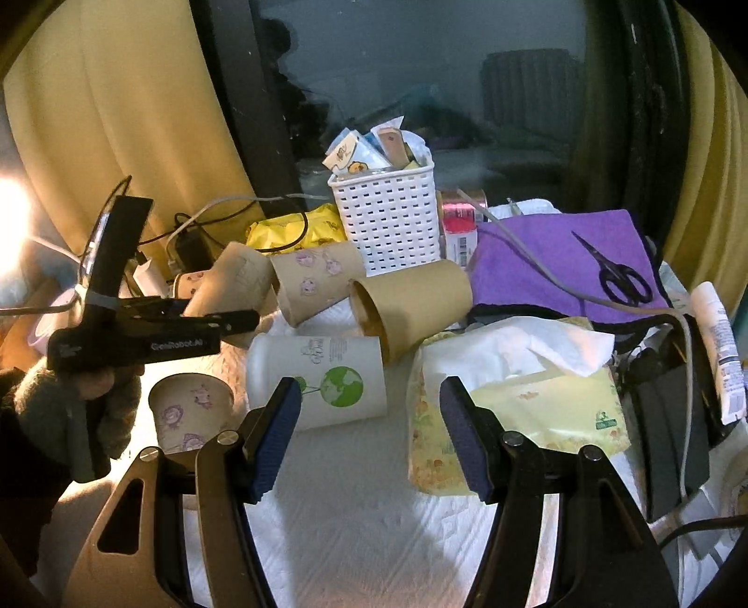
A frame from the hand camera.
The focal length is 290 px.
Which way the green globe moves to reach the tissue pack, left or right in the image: right.
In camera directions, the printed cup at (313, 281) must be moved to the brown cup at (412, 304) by 76 millimetres to the right, 20 millimetres down and 52 millimetres back.
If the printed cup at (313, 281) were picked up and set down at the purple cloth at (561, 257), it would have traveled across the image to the right.
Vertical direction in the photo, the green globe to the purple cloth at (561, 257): up.
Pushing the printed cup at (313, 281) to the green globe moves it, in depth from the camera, closer
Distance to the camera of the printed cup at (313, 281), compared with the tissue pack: farther.
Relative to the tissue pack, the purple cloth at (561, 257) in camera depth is farther.
